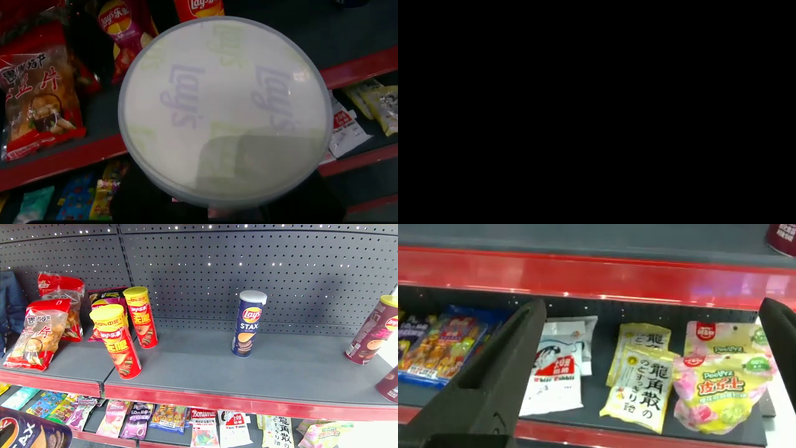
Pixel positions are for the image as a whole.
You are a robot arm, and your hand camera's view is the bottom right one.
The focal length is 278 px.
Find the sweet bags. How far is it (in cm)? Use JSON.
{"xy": [651, 386], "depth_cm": 61.2}
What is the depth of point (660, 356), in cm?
68.0
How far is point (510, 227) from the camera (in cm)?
28.8
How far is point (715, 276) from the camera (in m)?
0.24
